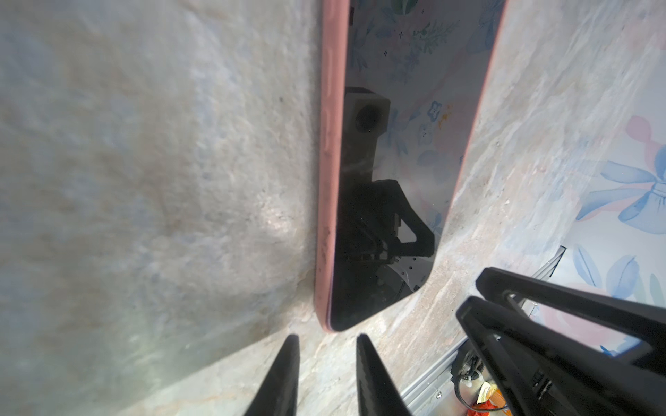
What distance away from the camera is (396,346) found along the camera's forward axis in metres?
0.184

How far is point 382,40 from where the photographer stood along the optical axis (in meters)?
0.068

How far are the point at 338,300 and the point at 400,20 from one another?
0.094m

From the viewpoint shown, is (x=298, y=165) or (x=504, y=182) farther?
(x=504, y=182)

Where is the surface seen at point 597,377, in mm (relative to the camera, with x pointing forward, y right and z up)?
(77, 90, -51)

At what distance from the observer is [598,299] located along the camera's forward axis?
0.339ft

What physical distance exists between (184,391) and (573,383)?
0.142 metres

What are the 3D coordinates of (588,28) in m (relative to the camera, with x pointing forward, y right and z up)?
(0.160, 0.179, 0.119)

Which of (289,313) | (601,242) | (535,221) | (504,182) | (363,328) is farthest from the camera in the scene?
(601,242)

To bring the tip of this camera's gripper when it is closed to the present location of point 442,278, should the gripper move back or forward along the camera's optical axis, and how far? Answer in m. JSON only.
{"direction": "forward", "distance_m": 0.090}

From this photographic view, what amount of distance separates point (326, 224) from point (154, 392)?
0.080 m

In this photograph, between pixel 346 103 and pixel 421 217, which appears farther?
pixel 421 217

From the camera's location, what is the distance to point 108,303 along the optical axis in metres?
0.062

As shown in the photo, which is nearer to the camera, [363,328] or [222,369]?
[222,369]

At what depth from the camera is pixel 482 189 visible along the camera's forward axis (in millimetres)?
163

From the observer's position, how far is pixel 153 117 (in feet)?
0.173

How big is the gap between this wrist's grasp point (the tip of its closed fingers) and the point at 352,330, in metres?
0.048

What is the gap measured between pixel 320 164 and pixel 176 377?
0.087 m

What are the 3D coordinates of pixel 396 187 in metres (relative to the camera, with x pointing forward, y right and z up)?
(0.092, 0.028, 0.009)

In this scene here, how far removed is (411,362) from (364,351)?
17.6 cm

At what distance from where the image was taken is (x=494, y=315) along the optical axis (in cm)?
10.2

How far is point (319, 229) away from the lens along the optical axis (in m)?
0.088

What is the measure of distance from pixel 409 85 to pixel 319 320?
3.69 inches

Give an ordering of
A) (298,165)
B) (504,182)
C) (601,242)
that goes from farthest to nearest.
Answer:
1. (601,242)
2. (504,182)
3. (298,165)

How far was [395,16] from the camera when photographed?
67 millimetres

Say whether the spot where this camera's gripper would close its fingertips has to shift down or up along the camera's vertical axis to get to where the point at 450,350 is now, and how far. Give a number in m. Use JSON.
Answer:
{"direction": "down", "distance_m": 0.105}

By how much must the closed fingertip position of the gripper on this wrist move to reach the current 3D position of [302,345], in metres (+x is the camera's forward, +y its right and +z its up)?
(0.021, -0.011, -0.010)
